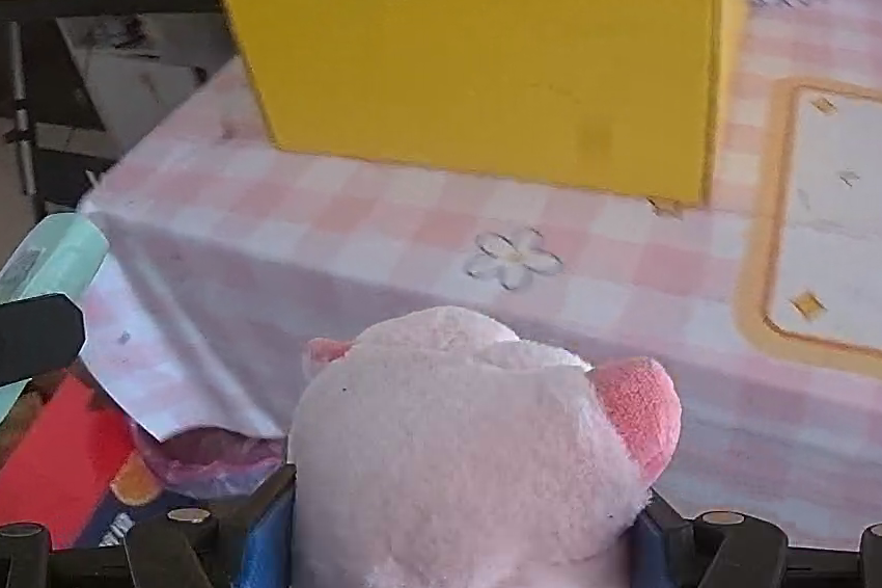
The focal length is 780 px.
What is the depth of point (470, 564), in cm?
10.7
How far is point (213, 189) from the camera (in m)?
0.406
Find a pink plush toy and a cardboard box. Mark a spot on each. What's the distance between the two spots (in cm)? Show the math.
Pink plush toy: at (477, 472), depth ≈ 11.0 cm
Cardboard box: at (390, 36), depth ≈ 33.5 cm
Offset in the image plane ≈ 14.5 cm
Depth offset = 33.5 − 11.0 = 22.5 cm
Straight-line distance = √(offset in the image plane² + depth offset²) = √(14.5² + 22.5²) = 26.8 cm
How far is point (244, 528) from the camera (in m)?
0.102
